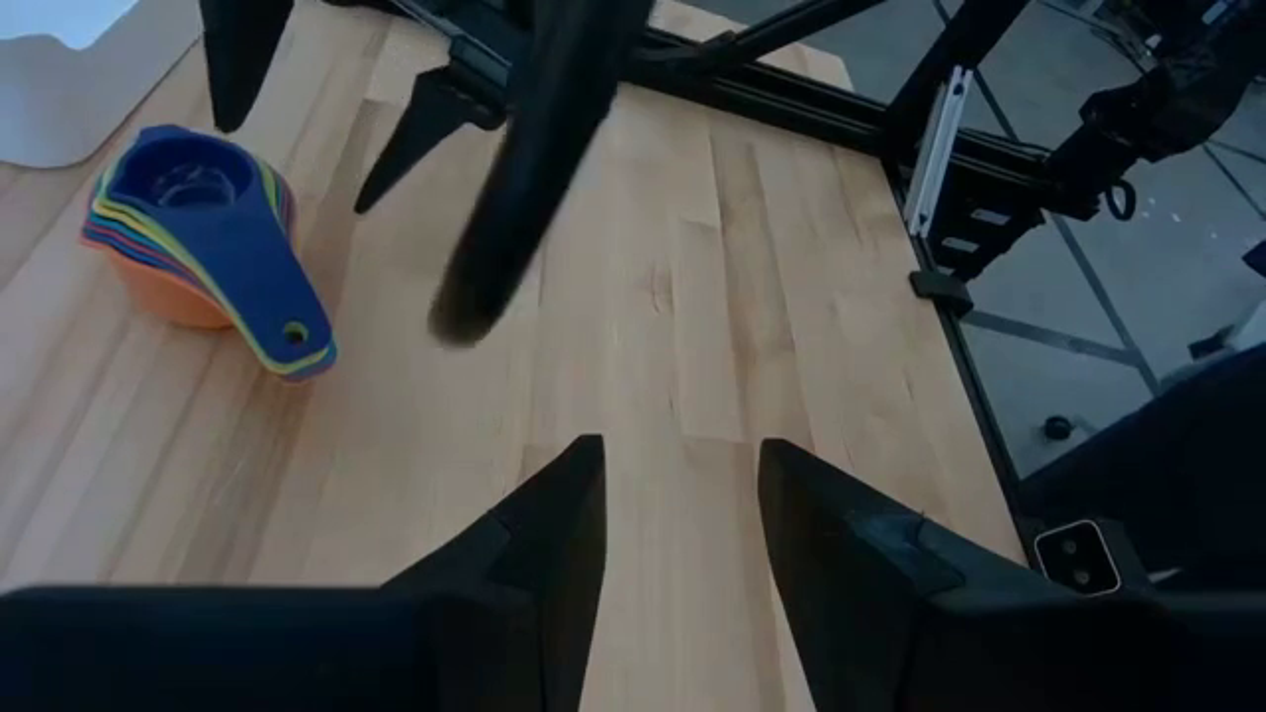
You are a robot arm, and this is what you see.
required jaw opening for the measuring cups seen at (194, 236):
10.2 centimetres
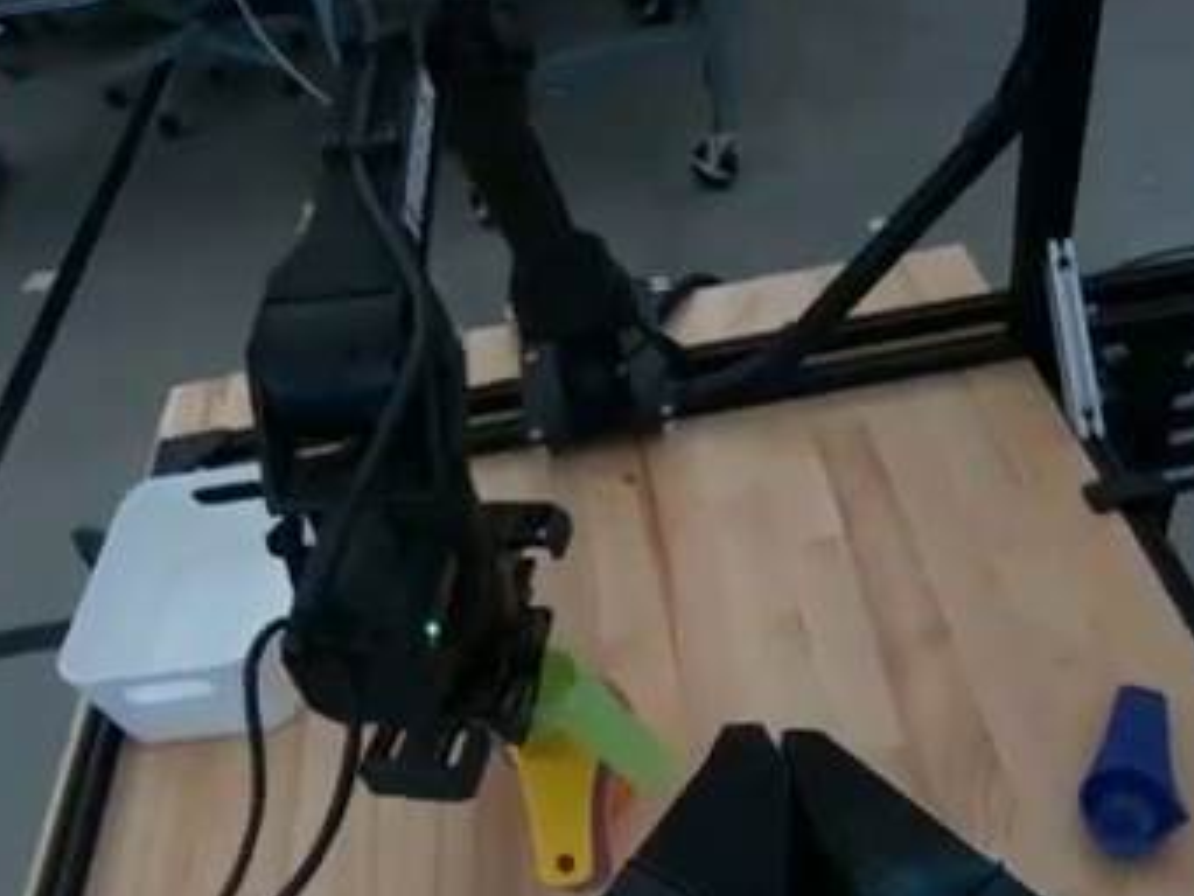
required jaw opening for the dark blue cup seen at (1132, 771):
5.1 centimetres
